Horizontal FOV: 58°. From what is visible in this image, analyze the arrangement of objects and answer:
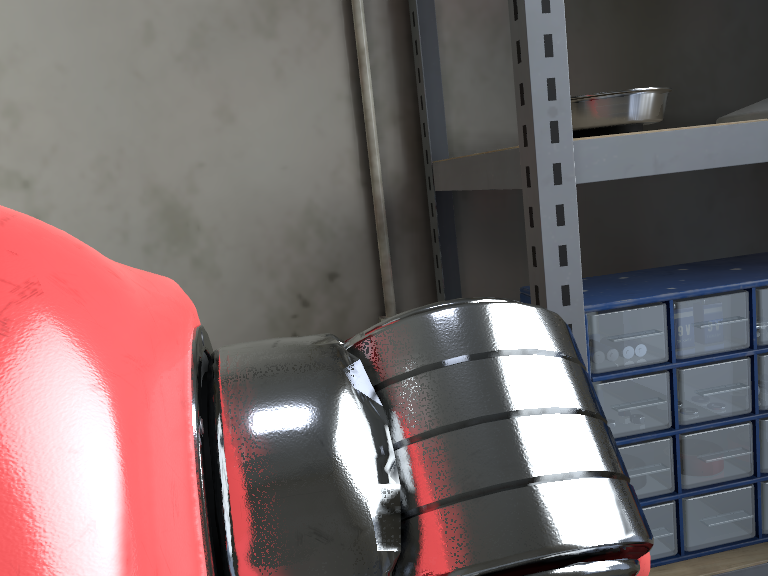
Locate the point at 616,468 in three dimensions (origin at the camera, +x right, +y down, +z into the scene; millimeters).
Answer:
(73, 57, 218)

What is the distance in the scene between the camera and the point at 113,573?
0.386 feet

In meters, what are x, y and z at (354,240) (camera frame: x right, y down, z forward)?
(-0.043, -0.070, 1.020)

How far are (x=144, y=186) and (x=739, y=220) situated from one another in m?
0.93

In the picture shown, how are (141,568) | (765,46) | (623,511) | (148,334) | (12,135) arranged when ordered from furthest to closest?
(765,46)
(12,135)
(623,511)
(148,334)
(141,568)

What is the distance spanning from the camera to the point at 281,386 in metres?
0.20

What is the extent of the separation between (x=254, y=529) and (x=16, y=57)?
0.92m

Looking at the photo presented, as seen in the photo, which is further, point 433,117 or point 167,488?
point 433,117

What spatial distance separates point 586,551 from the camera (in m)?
0.19

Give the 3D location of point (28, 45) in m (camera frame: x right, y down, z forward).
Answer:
(-0.462, -0.315, 0.904)

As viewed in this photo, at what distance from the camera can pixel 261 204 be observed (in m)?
0.99

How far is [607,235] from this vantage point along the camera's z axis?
1.10 metres

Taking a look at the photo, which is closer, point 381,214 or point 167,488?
point 167,488

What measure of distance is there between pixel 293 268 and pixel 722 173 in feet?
2.31

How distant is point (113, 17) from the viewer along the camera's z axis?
0.92 m

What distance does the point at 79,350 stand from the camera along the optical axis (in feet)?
0.43

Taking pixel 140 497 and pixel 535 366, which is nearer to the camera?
pixel 140 497

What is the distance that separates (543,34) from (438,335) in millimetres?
482

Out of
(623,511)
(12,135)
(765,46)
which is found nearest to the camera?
(623,511)

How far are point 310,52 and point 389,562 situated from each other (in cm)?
88.7

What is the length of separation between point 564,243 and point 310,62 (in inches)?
19.87

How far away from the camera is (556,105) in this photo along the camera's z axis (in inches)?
24.87

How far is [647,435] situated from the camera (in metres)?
0.73
